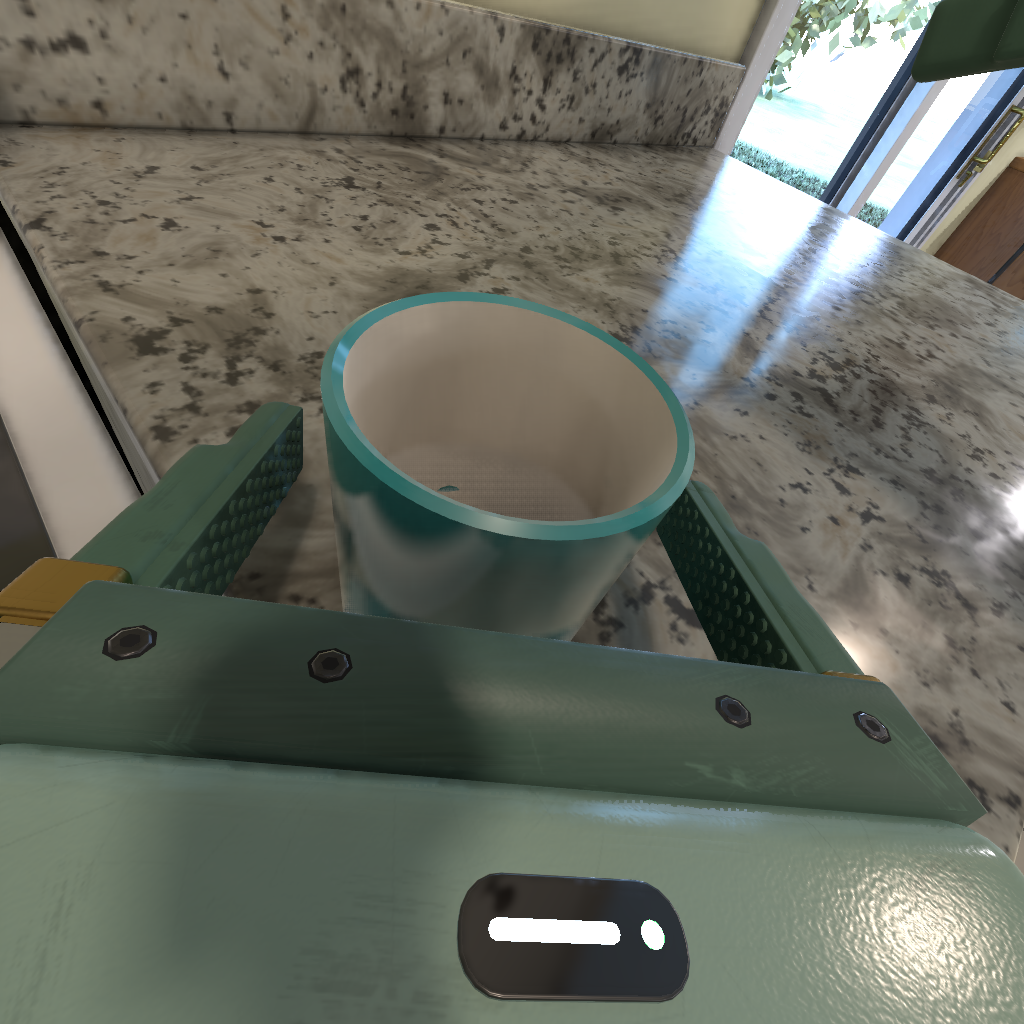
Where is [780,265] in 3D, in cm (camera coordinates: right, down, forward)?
(26.5, -24.3, 49.9)

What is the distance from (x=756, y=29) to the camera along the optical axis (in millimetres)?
707

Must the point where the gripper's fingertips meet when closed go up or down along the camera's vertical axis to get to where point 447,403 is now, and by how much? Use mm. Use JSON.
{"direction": "up", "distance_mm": 21}

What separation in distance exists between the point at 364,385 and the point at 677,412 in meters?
0.073

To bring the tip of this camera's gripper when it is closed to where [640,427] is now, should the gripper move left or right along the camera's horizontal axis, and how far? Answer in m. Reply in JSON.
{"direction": "right", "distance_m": 0.038}

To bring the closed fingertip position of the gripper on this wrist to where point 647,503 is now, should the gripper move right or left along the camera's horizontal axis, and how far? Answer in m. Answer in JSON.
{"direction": "right", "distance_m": 0.030}

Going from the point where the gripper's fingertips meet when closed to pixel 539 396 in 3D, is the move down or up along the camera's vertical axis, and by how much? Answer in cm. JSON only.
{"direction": "up", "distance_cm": 2.3}

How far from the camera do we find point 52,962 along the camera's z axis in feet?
0.109

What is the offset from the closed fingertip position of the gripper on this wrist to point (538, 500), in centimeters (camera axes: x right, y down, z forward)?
(1.4, 0.8, 2.3)

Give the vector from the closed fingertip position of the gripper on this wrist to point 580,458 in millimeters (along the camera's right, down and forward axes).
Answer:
(26, -5, 1)

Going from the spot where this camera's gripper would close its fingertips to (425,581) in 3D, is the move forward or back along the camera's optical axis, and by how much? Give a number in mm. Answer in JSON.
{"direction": "back", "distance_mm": 54}

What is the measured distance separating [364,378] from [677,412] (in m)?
0.073

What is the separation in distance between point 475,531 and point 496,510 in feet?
0.349

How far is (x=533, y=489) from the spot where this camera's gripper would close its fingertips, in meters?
0.025

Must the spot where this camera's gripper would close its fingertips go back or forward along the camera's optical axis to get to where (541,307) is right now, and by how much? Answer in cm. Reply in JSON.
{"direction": "back", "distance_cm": 1.9}

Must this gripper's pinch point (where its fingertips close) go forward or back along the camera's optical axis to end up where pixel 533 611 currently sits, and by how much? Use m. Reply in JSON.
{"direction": "back", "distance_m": 0.048}

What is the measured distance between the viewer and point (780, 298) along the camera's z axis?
1.444 ft

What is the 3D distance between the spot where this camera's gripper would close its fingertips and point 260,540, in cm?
8.8

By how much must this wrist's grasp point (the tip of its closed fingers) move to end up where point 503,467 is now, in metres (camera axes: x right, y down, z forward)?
(0.002, -0.004, 0.021)

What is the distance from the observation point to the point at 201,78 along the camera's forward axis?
0.369 meters
